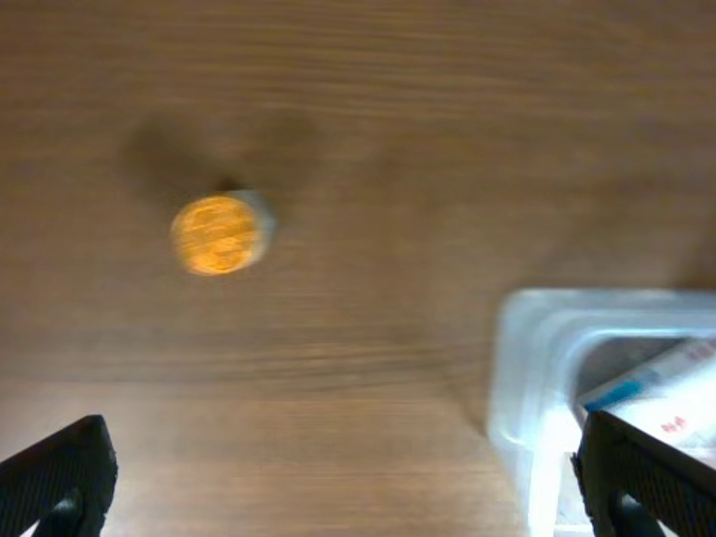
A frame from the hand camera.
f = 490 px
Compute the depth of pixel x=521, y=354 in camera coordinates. around 0.313 m
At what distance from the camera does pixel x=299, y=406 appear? around 0.311 m
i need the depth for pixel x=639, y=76 around 0.285 m
